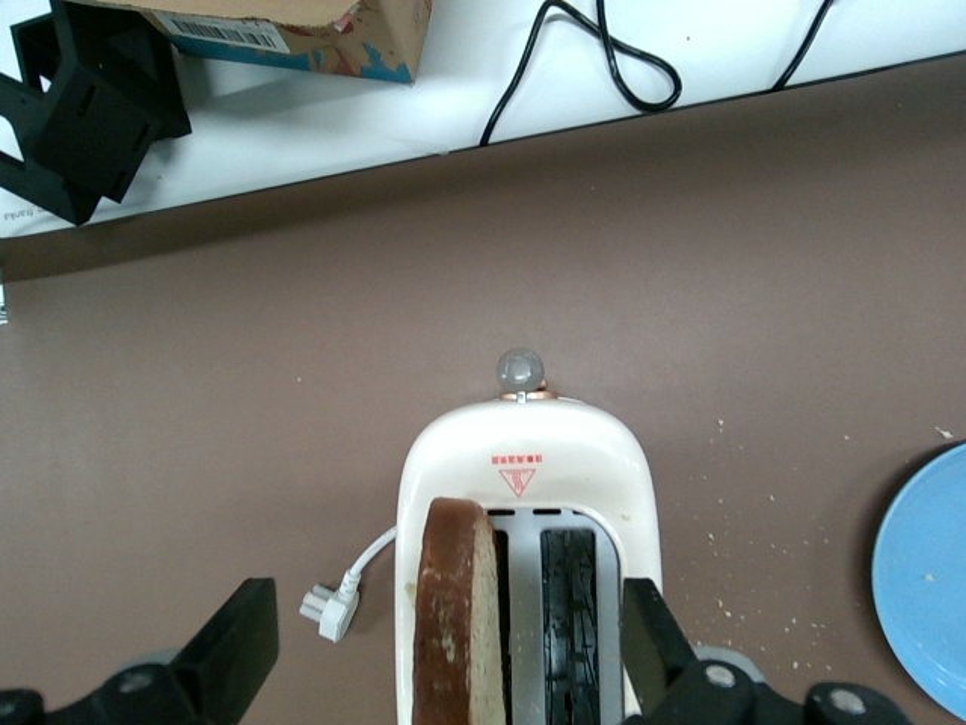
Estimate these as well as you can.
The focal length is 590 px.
Q1. Distance, please: fingertips to the blue plate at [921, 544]. (Unit: millimeters)
A1. 392

Q2. Distance, please: fingertips to the bread slice. (Unit: millimeters)
A2. 41

